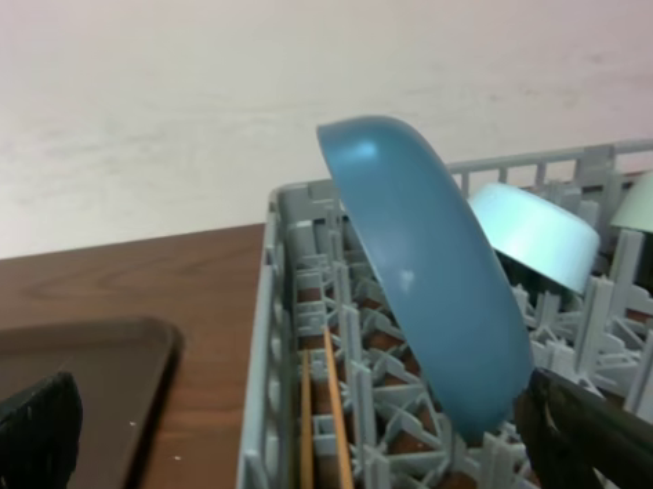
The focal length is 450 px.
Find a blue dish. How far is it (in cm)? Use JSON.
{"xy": [417, 228], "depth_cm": 18.7}
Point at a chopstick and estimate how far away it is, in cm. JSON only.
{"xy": [344, 470], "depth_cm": 26.8}
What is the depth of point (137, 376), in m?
0.392
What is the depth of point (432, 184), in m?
0.197
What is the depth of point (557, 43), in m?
0.545
